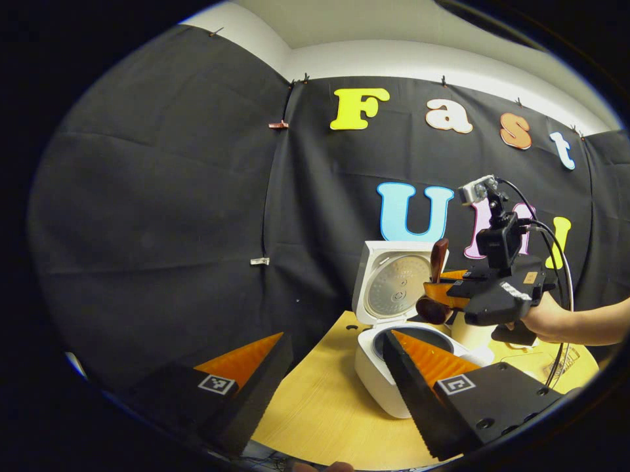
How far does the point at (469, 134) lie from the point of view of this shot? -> From the viewpoint of this photo, the point at (469, 134) is 65.2 cm away.
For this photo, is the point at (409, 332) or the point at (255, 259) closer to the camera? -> Measured from the camera, the closer of the point at (409, 332) and the point at (255, 259) is the point at (409, 332).
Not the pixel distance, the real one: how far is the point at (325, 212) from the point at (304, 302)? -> The distance separating the point at (325, 212) and the point at (304, 302) is roughly 48.6 cm.
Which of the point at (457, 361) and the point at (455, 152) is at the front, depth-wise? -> For the point at (457, 361) versus the point at (455, 152), closer to the camera is the point at (457, 361).
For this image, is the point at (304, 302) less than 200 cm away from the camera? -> Yes.
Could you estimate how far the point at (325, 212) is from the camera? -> The point at (325, 212) sits 89.2 cm from the camera.
